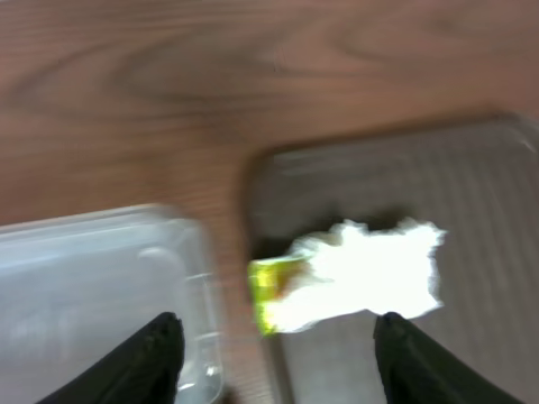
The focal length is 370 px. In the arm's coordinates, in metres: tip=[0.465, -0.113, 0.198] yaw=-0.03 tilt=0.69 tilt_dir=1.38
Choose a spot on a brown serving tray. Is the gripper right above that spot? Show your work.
Brown serving tray: pixel (474, 177)
Where the gripper would land: (241, 300)
Gap right in the picture ~ 0.211 m
Gap up in the picture ~ 0.111 m
Picture right, in the arm's axes = (cos(yaw), sin(yaw)) = (cos(-0.03), sin(-0.03)) = (1.000, -0.030)
Picture up, in the arm's axes = (-sin(yaw), cos(yaw)) = (0.030, 1.000)
Move = gap right * picture right + gap up * picture up = 0.211 * (1.000, -0.030) + 0.111 * (0.030, 1.000) = (0.214, 0.105) m
New position = tip + move = (0.465, -0.113) + (0.214, 0.105) = (0.679, -0.008) m
Length of the move = sqrt(0.214**2 + 0.105**2) = 0.238 m
Lined up (within 0.02 m)? 0.238 >= 0.02, so no
